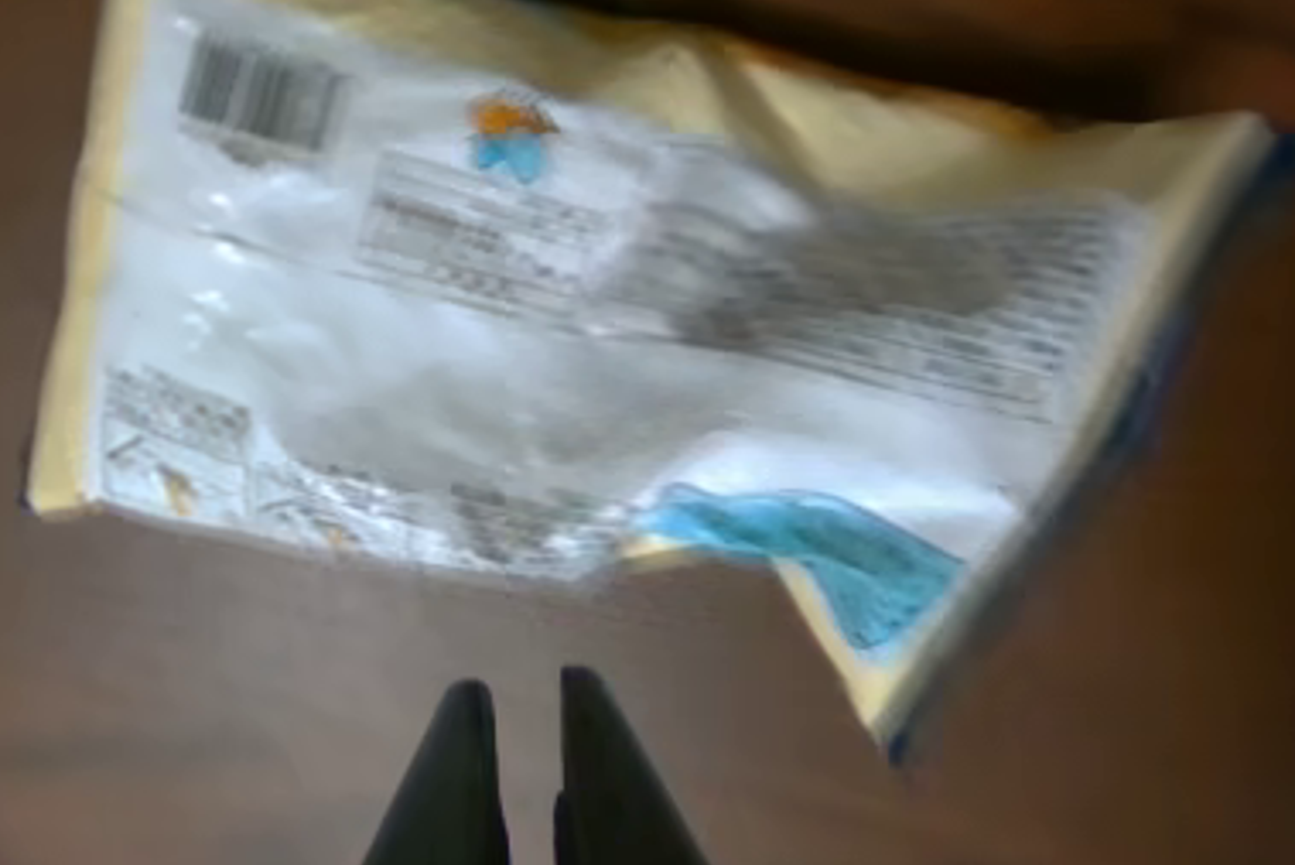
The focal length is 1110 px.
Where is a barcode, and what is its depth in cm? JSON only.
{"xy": [257, 94], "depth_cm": 19.5}
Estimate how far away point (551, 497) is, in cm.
21.6
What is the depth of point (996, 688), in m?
0.26
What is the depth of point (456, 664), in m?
0.27
